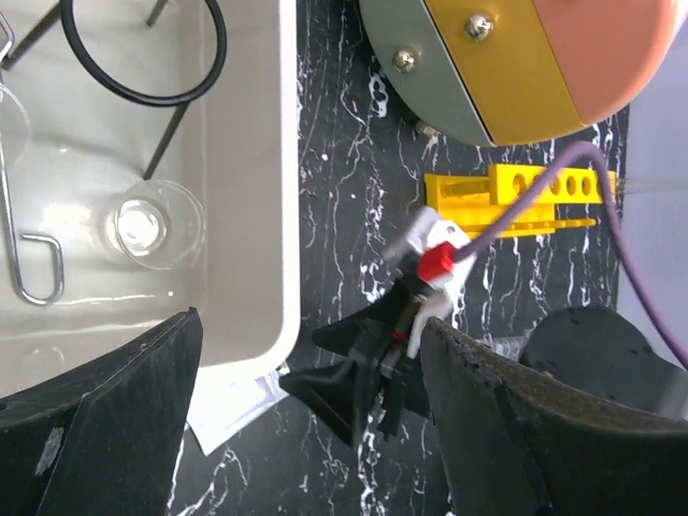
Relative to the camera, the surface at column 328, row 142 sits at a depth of 18 inches.
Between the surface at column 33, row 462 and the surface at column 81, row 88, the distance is 13 inches.
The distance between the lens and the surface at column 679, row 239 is 30 inches.
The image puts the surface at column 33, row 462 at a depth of 2 inches.
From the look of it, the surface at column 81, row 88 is 12 inches from the camera.
